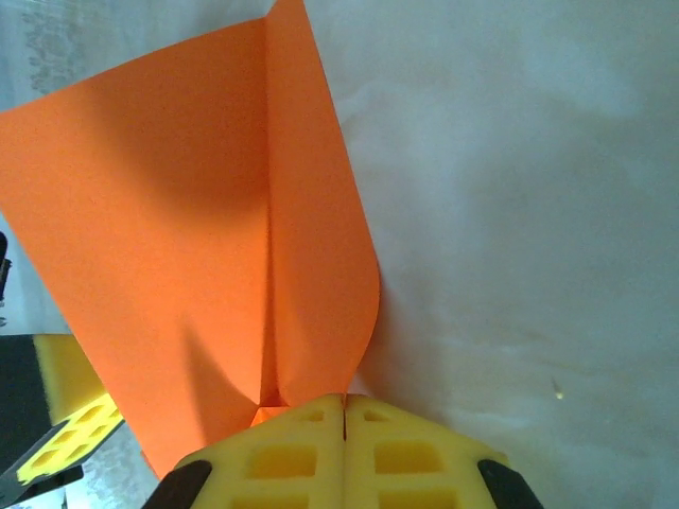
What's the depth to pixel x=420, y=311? Looking through the camera, pixel x=420, y=311 is about 3.3 in away.
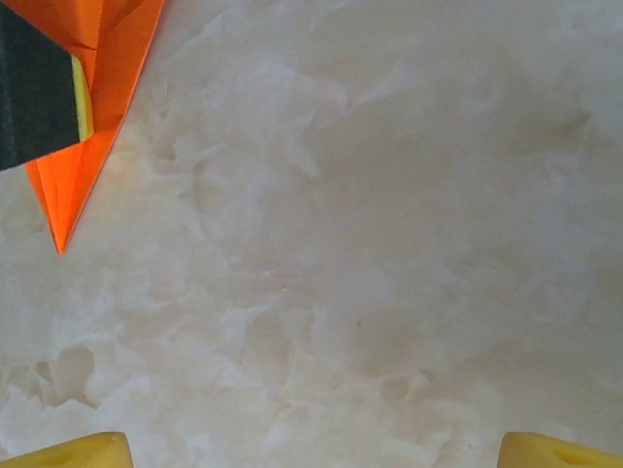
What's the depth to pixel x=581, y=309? Looking through the camera, pixel x=581, y=309 is about 5.3 in away.
